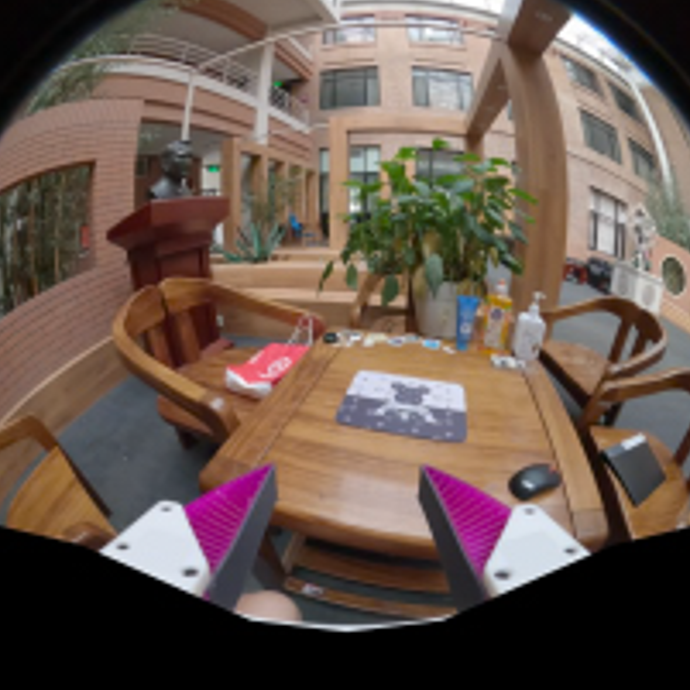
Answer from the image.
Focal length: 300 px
Question: I'd like the distance from the camera to the spot at pixel (341, 231). Measure in inches. A rough figure will do. Tell me briefly.
Answer: Along the camera's viewing axis, the spot at pixel (341, 231) is 185 in out.

Question: the depth at the spot at pixel (348, 564)? Measure in inches. A rough figure will do. Tell me briefly.
Answer: The spot at pixel (348, 564) appears at a camera distance of 27 in.

Question: Depth to the mouse at (533, 482), please. Measure in inches. A rough figure will do. Tell me briefly.
Answer: In camera coordinates, the mouse at (533, 482) has a depth of 14 in.

Question: How far from the camera would you say the leafy plant at (430, 211) is? Measure in inches. A rough figure will do. Tell me briefly.
Answer: Looking through the camera, the leafy plant at (430, 211) is about 44 in away.

